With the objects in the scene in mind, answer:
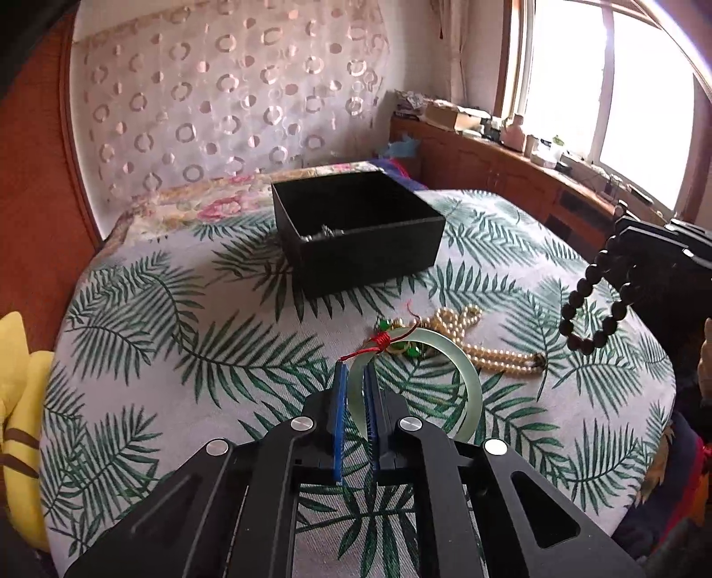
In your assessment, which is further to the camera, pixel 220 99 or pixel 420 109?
pixel 420 109

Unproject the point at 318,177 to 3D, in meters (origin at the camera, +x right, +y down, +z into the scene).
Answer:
(-0.040, -0.134, 0.270)

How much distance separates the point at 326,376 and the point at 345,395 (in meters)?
0.07

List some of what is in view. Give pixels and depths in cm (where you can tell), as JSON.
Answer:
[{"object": "bracelet", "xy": [592, 302]}, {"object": "pale green jade bangle", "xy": [467, 378]}, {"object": "leaf-print cover", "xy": [178, 355], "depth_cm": 16.9}, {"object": "open black box", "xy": [356, 231], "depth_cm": 18.9}, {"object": "pearl necklace", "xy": [490, 353]}, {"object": "cluttered wooden window shelf", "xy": [512, 147]}]

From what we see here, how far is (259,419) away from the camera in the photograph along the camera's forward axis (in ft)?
0.48

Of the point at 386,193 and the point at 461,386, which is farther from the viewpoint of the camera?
the point at 386,193

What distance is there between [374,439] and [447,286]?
0.626ft

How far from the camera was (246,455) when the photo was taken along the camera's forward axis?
0.07 metres

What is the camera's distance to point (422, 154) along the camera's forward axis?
5.627ft

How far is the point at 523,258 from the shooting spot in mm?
287

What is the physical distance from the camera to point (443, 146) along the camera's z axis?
1.52 metres

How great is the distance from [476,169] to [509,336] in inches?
60.07

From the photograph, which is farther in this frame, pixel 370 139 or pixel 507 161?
pixel 370 139

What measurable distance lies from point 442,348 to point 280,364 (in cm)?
10.4

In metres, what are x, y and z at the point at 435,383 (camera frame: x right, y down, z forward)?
(0.053, 0.053, 0.170)

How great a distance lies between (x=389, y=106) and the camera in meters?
1.80

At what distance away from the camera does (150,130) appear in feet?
3.86

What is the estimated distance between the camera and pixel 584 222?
33.94 inches
